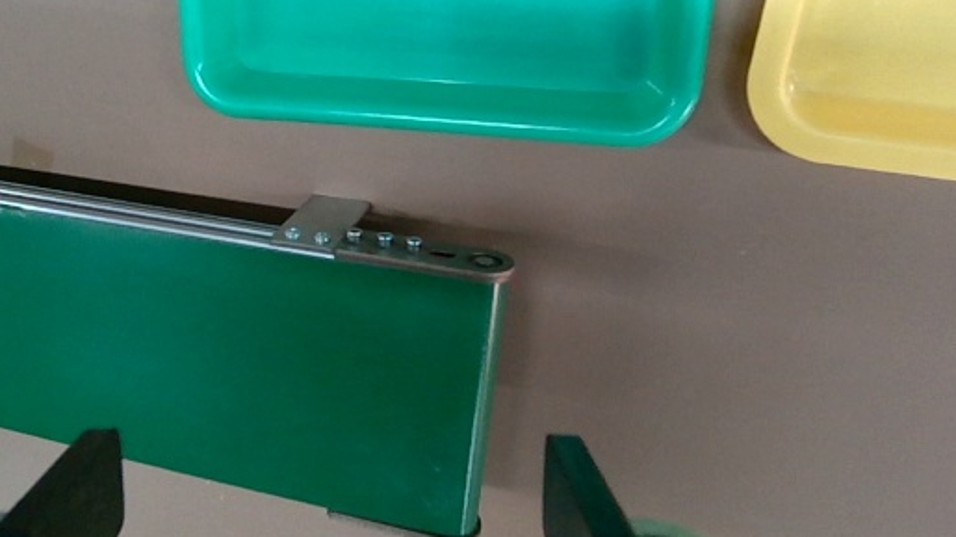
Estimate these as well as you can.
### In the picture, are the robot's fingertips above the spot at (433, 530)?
Yes

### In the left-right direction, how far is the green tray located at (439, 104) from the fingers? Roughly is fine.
Right: 38 mm

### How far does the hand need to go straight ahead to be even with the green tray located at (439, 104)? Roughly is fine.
199 mm

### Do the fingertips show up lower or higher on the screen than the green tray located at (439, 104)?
Lower

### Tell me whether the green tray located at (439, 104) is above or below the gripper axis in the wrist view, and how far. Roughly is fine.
Up: 79 mm

